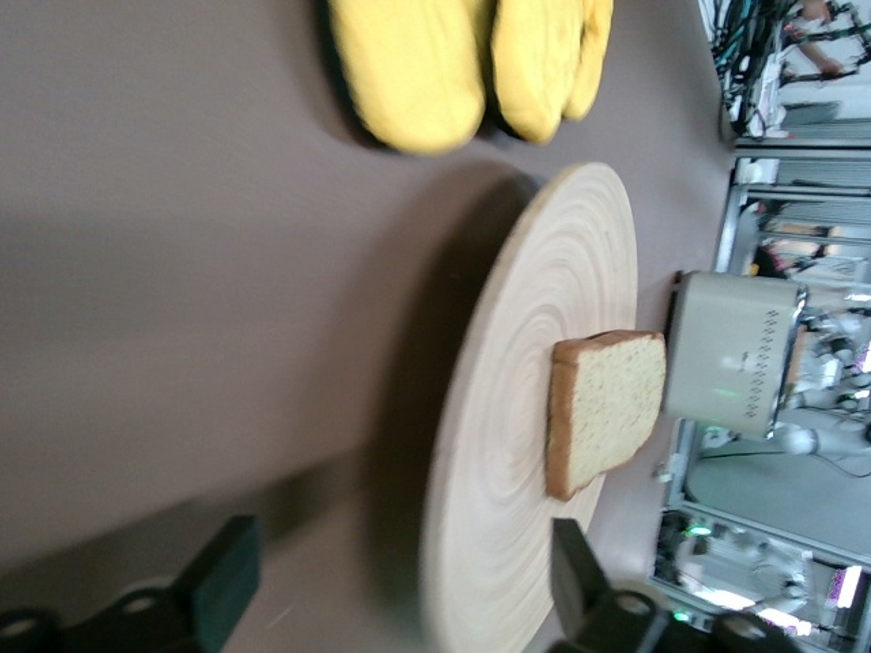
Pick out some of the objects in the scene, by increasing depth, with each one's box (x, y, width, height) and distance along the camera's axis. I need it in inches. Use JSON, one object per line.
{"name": "yellow oven mitt", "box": [331, 0, 158, 154], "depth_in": 7.0}
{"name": "yellow oven mitt", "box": [491, 0, 93, 144], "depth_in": 8.1}
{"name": "yellow oven mitt", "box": [563, 0, 51, 120], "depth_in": 11.2}
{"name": "round wooden plate", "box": [422, 163, 215, 490], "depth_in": 11.9}
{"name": "bread slice", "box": [546, 331, 119, 170], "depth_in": 13.9}

